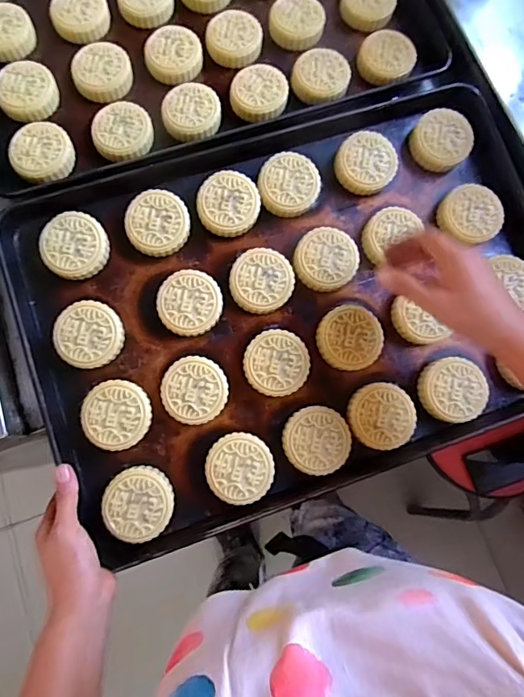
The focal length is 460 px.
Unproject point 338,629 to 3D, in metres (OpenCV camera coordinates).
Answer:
(0.046, 0.167, 0.292)

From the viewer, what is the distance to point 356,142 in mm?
538

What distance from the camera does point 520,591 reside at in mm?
1283

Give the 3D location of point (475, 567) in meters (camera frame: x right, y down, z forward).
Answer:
(0.572, 0.585, 1.317)

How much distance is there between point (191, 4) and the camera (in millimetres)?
584

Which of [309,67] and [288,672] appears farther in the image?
[309,67]

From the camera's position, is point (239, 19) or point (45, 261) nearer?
point (45, 261)

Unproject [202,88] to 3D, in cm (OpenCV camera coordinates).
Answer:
(-7.3, -32.1, 54.5)

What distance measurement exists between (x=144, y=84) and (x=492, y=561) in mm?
1392

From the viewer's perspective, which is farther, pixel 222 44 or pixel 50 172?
pixel 222 44

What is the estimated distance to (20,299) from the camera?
499 mm

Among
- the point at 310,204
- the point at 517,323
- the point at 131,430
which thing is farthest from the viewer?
the point at 310,204

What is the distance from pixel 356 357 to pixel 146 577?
40.88 inches

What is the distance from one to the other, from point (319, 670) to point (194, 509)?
25.5 centimetres

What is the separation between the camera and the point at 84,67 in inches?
21.10

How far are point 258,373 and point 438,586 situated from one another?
0.853 ft

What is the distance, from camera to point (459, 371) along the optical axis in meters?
0.532

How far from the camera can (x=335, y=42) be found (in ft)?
2.005

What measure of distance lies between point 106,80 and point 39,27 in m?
0.137

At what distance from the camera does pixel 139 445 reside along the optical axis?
1.667 ft

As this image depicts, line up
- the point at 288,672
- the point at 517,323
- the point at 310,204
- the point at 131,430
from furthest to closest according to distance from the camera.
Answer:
1. the point at 310,204
2. the point at 131,430
3. the point at 517,323
4. the point at 288,672

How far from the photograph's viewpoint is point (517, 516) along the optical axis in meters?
1.339

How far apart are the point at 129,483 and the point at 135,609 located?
947 mm
